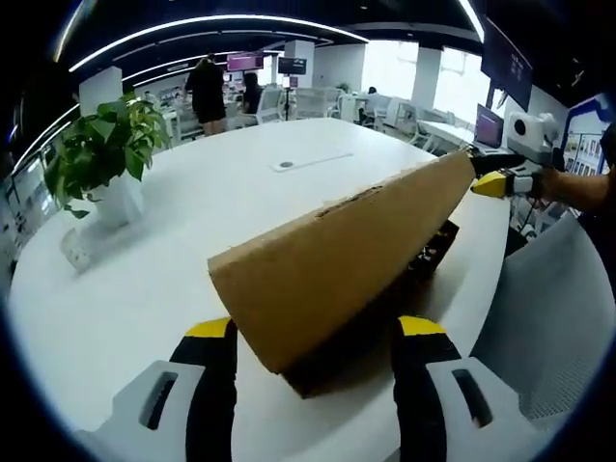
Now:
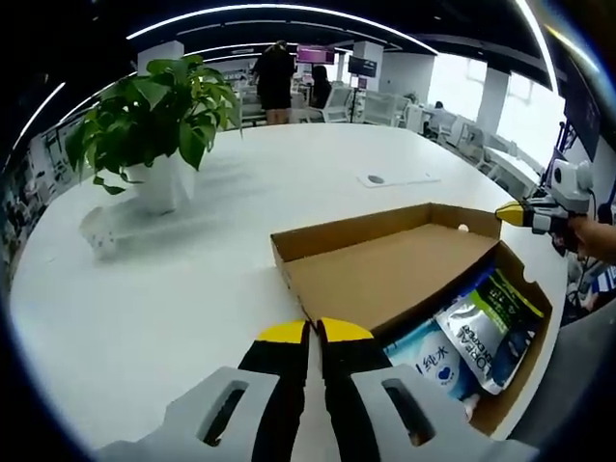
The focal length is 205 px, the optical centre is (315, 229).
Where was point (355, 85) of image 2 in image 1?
[287, 85]
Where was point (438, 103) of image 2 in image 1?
[371, 89]
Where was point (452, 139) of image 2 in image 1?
[389, 120]
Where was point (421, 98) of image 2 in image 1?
[354, 87]
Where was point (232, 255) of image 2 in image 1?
[172, 240]
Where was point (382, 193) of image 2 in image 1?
[289, 175]
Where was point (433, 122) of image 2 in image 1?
[367, 107]
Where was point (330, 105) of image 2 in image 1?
[262, 108]
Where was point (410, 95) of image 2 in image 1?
[343, 86]
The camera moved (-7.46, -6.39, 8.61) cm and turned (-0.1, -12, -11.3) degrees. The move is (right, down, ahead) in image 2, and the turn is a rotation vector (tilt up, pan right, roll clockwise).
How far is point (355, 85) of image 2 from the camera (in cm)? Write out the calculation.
In image 1: (287, 85)
Lens distortion: too large to triangulate
Depth ≈ 310.7 cm
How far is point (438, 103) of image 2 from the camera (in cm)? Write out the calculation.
In image 1: (371, 89)
Lens distortion: too large to triangulate
Depth ≈ 346.3 cm
